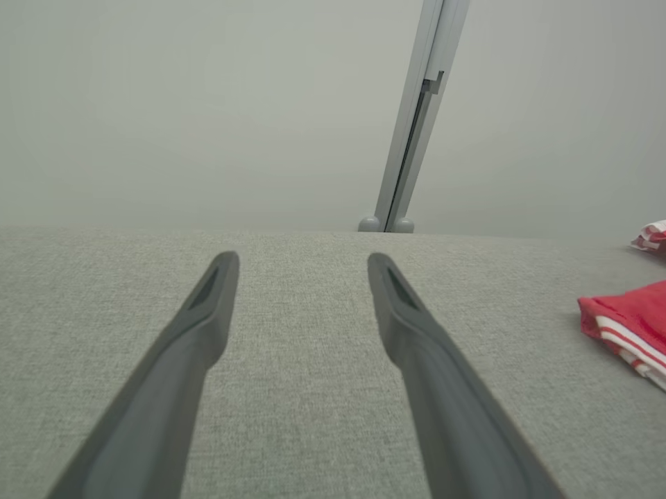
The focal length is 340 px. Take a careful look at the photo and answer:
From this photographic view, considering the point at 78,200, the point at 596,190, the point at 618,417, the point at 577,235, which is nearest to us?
the point at 618,417

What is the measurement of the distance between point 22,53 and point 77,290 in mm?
461

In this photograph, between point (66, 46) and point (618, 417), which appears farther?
point (66, 46)

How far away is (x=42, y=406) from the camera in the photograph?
14.4 centimetres

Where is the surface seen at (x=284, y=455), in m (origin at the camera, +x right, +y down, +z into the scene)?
(-0.020, 0.086, 0.144)

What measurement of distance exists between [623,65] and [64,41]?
2.945ft

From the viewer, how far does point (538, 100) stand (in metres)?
0.60

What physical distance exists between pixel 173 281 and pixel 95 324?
0.06 metres

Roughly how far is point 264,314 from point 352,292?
0.220ft

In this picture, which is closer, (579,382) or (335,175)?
(579,382)

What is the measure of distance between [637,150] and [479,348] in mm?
753

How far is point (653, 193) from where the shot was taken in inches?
29.73

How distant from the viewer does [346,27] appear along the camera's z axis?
489 millimetres

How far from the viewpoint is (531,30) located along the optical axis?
1.742 feet

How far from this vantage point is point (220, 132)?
0.54 meters

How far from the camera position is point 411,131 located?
2.012 ft

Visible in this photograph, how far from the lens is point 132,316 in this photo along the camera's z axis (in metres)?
0.20

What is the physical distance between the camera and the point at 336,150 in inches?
23.14

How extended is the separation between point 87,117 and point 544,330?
634 mm

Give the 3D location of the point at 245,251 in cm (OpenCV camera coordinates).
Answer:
(-7.4, 0.1, 28.9)

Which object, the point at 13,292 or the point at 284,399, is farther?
the point at 13,292

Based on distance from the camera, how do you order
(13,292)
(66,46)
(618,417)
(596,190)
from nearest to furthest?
(618,417), (13,292), (66,46), (596,190)

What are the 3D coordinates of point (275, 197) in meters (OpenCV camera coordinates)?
(-0.103, -0.098, 0.618)
